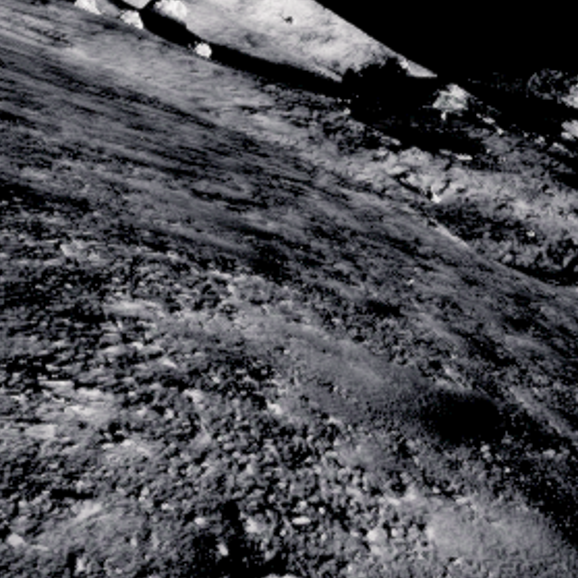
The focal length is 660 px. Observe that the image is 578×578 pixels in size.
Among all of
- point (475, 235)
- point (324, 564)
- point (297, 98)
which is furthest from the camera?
point (297, 98)

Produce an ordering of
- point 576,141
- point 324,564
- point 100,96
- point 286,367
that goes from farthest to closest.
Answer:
1. point 576,141
2. point 100,96
3. point 286,367
4. point 324,564

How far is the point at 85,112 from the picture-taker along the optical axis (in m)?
11.8

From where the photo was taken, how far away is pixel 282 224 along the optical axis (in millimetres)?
8737

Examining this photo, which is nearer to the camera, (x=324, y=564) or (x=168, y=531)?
(x=168, y=531)

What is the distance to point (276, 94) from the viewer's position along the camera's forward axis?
122 ft

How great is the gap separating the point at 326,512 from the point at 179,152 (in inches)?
422

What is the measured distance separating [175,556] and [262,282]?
350cm

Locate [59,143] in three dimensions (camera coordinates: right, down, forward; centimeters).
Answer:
(-240, -151, 758)

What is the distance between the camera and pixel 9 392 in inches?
70.0

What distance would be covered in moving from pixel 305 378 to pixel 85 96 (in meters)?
13.3

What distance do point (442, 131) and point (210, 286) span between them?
52.6 metres

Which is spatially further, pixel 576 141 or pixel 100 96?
pixel 576 141

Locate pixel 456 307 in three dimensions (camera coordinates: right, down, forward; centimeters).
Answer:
(209, 24, 800)

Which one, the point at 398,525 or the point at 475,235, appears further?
the point at 475,235

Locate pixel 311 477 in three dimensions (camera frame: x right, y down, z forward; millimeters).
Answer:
(76, 590, 2020)

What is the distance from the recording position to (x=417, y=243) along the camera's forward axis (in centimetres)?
1418

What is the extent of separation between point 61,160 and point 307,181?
36.1 feet

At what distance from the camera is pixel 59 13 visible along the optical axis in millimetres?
34325

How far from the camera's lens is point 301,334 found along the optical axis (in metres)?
3.81

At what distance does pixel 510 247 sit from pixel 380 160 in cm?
877

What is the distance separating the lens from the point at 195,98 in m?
29.6

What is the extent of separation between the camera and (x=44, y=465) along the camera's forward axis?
1.52m
